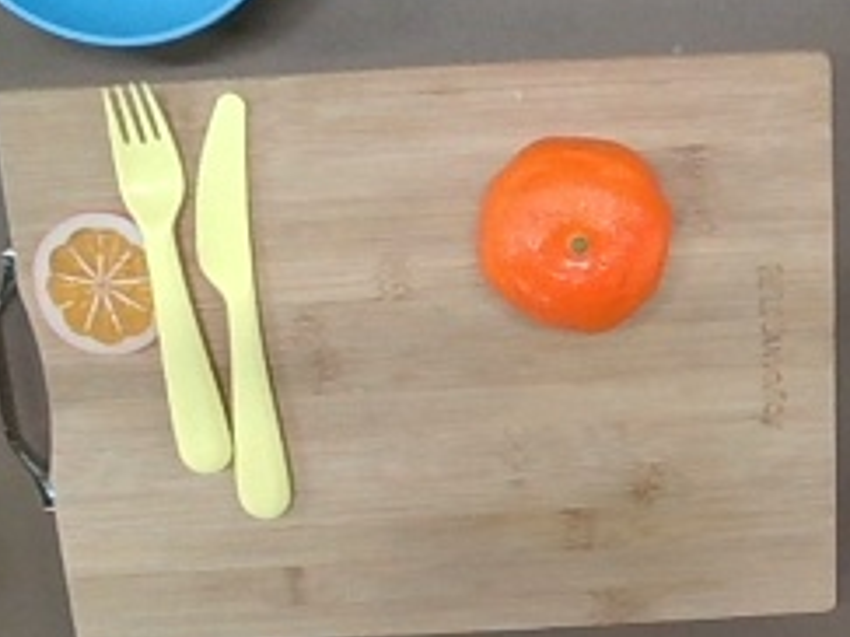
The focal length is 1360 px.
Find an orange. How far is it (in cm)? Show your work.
Pixel: (571, 225)
Opposite edges: (479, 213), (665, 250)
Size in the image = sqrt((665 - 479)^2 + (250 - 213)^2) = 190 px
Actual size: about 6.9 cm
Distance from the camera = focal length * actual size / size in the image = 1360 * 6.9 / 190 = 49.4 cm
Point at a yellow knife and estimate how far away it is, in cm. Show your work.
Pixel: (222, 173)
Opposite edges: (213, 114), (262, 517)
Size in the image = sqrt((262 - 213)^2 + (517 - 114)^2) = 406 px
Actual size: about 16.5 cm
Distance from the camera = focal length * actual size / size in the image = 1360 * 16.5 / 406 = 55.3 cm
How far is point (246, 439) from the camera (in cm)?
55.6
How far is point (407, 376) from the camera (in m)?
0.56
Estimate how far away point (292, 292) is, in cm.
54.6
